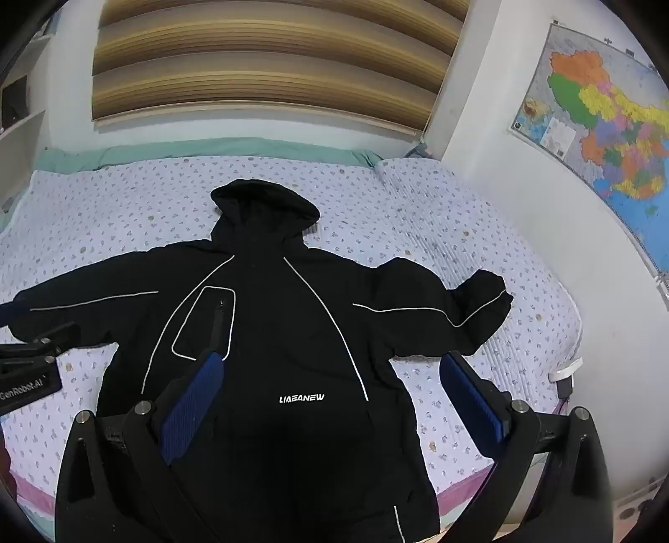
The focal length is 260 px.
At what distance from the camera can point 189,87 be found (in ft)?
1.873

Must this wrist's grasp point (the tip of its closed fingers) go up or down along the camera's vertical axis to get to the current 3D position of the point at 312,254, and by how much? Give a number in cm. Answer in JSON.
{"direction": "up", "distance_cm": 9.4}

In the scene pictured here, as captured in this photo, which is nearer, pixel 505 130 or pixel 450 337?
pixel 450 337

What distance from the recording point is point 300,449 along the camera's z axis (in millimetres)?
323

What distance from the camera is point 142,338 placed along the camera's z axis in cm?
35.4

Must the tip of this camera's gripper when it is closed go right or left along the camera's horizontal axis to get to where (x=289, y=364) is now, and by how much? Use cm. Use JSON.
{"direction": "left", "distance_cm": 7.3}

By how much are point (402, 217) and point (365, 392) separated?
57.1cm

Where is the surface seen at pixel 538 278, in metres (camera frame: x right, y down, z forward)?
(0.619, -0.003, 0.582)

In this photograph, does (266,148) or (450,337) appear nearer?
(450,337)

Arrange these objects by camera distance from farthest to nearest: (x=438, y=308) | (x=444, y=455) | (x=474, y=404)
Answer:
(x=438, y=308) → (x=444, y=455) → (x=474, y=404)

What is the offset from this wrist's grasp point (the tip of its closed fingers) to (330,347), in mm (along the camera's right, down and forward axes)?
(-3, 87, 326)

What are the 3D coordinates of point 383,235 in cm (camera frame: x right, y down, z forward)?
(14.9, -12.7, 72.4)

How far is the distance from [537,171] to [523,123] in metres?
0.198

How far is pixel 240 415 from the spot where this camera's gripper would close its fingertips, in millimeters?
305

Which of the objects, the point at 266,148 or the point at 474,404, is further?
the point at 266,148

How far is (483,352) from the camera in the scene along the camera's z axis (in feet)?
1.697

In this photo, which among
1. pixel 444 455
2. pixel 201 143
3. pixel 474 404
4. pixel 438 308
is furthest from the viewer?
pixel 201 143

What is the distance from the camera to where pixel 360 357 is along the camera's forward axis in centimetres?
45.5

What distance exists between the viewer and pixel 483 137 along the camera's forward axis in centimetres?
80.0

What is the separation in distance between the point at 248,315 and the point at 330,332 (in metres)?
0.158

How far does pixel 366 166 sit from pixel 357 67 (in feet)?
1.351

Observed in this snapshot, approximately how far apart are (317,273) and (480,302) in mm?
392

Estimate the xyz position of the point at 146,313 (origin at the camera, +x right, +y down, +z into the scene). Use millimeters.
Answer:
(-351, 66, 391)

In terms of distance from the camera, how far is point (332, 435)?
35.1 cm

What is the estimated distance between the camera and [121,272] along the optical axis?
16.66 inches

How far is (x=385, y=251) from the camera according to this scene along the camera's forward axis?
0.683 meters

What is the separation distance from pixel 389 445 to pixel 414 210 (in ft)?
2.255
